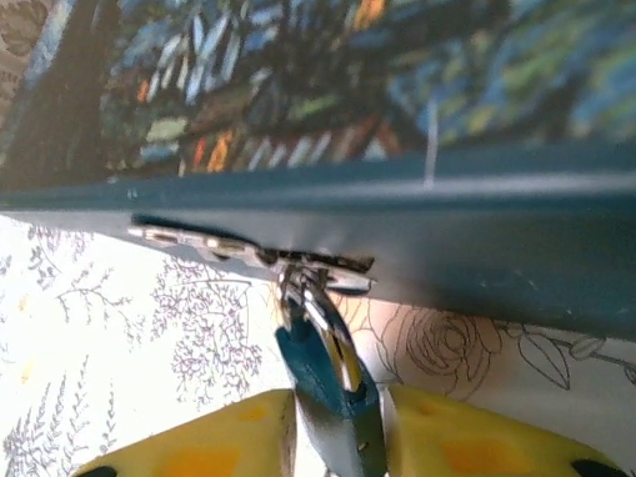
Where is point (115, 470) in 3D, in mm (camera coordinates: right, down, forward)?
(-26, 30, 65)

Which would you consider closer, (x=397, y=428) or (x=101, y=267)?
(x=397, y=428)

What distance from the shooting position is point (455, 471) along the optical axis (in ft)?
0.211

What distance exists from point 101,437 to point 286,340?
0.487 ft

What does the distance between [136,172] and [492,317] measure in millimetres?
71

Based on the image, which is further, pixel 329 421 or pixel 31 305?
pixel 31 305

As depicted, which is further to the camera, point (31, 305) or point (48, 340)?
point (31, 305)

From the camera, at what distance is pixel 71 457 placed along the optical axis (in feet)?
0.667

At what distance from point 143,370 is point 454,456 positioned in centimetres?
14.4

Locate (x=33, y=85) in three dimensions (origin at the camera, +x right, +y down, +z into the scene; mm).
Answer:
(-51, -27, 87)

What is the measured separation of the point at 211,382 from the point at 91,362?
92 millimetres

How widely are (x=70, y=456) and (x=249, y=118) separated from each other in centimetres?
21.3

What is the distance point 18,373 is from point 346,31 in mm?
307

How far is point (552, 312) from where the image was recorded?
0.068m

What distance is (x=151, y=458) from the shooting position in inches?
2.66

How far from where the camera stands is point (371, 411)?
7.8 centimetres

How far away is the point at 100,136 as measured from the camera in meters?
0.059

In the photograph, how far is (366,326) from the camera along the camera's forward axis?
12.0 centimetres

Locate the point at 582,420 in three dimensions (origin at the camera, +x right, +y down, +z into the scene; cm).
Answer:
(4.5, 3.1, 8.2)

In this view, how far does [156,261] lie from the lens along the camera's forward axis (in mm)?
205

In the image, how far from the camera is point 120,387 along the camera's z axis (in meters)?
0.194

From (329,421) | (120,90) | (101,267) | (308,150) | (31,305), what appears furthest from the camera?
(31,305)

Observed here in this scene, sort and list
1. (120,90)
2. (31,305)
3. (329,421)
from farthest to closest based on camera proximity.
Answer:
(31,305), (329,421), (120,90)
